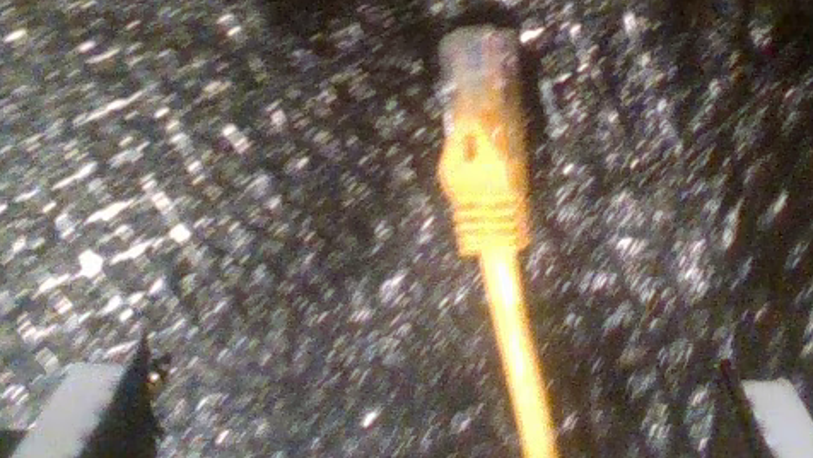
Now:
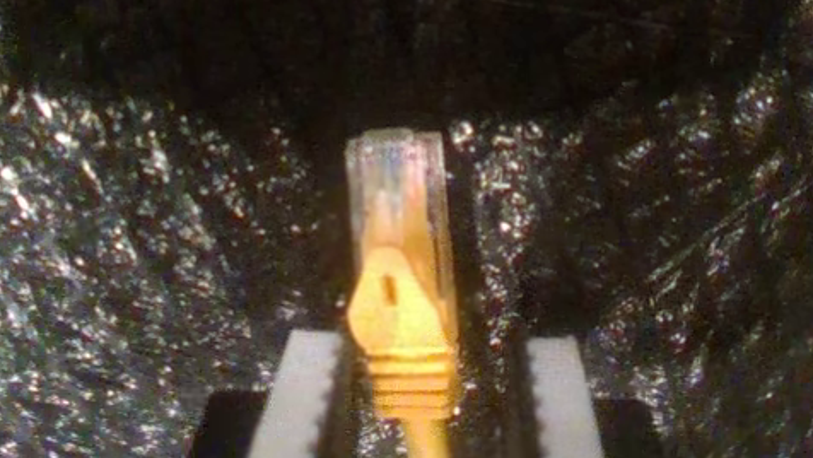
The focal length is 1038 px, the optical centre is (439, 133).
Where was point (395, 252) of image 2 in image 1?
[475, 120]
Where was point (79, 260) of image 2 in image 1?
[243, 128]
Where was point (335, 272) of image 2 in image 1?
[434, 144]
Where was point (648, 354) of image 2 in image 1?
[691, 223]
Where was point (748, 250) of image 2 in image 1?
[773, 134]
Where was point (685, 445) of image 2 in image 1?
[727, 306]
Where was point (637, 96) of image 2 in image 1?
[673, 1]
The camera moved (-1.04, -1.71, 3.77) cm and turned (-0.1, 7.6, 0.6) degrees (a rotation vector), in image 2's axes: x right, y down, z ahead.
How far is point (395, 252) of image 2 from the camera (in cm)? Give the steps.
Match in image 1: (475, 120)
Lens distortion: small
Without the rotation = (475, 120) rotated by (0.1, -7.6, -0.6) degrees = (337, 118)
Shift in y = 118 - 252 = -134 px
Pixels from centre = 118 - 133 = -15 px
Depth = (focal length * move down - pixels from centre * move ahead) / shift = (1038 * (-1.71) - (-15) * 3.77) / (-134) = (-1774.98 - (-56.55)) / (-134) = -1718.43 / (-134) = 12.8 cm
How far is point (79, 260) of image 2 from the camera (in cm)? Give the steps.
Match in image 1: (243, 128)
Lens distortion: small
Without the rotation = (243, 128) rotated by (0.1, -7.6, -0.6) degrees = (96, 129)
Shift in y = 129 - 260 = -131 px
Pixels from centre = 129 - 133 = -4 px
Depth = (focal length * move down - pixels from centre * move ahead) / shift = (1038 * (-1.71) - (-4) * 3.77) / (-131) = (-1774.98 - (-15.08)) / (-131) = -1759.9 / (-131) = 13.4 cm
